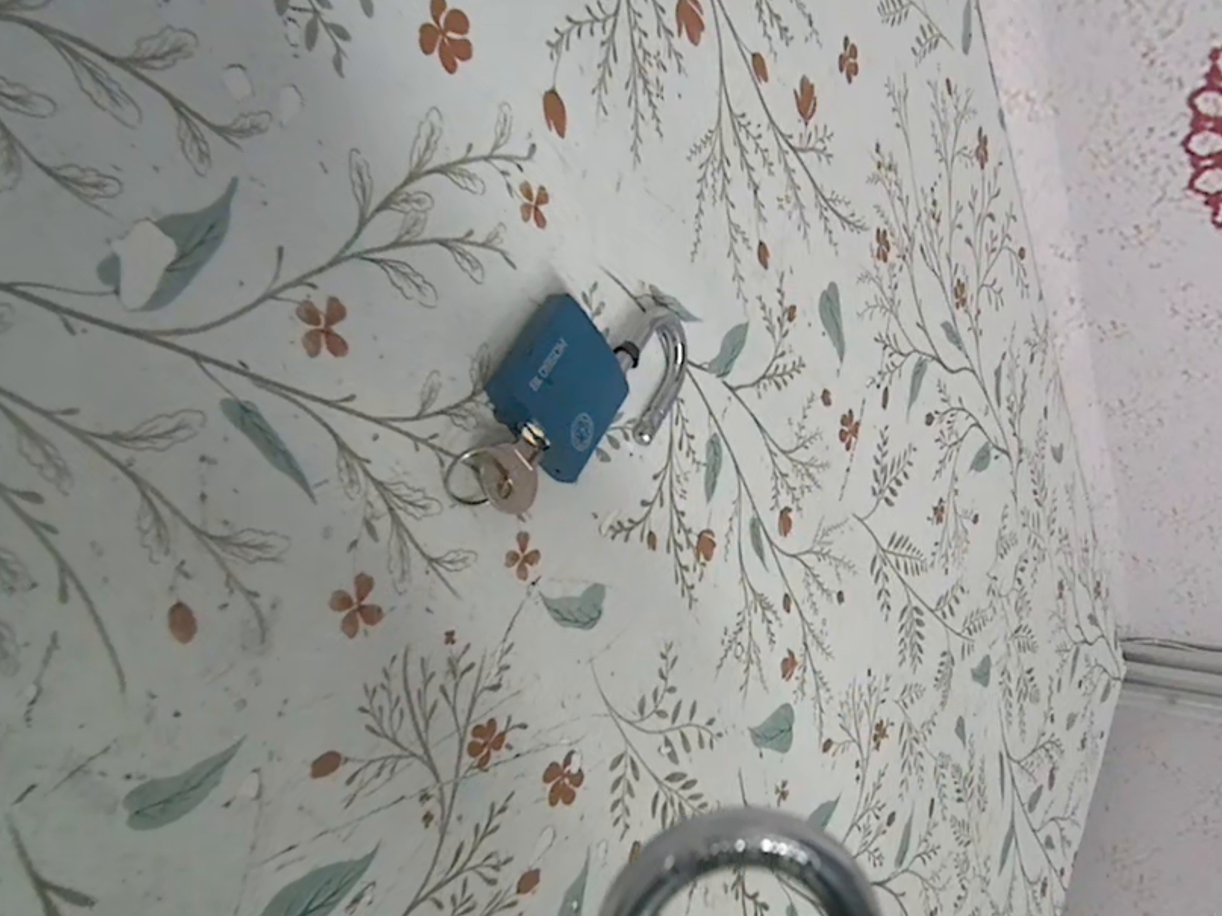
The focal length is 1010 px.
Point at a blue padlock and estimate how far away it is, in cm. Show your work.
Location: (553, 388)
Endpoints: (511, 350), (611, 423)
Span in the image = sqrt((611 - 511)**2 + (423 - 350)**2) = 124 px
Physical span ~ 3.6 cm
Distance from the camera = focal length * physical span / span in the image = 1010 * 3.6 / 124 = 29.3 cm
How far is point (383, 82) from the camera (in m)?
0.245
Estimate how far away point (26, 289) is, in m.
0.187
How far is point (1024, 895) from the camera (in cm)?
68.9
